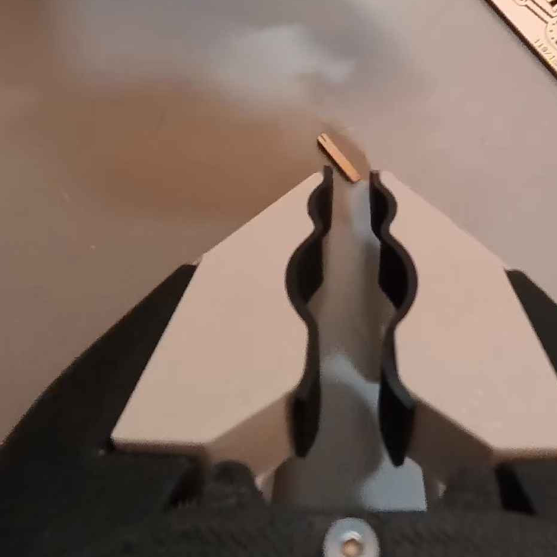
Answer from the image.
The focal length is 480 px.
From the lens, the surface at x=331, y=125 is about 6.1 inches away.
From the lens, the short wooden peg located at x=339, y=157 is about 6.0 inches away.
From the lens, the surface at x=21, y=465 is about 2.8 inches away.
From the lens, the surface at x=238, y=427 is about 2.8 inches away.
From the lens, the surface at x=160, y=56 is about 6.3 inches away.
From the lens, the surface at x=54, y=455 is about 2.8 inches away.
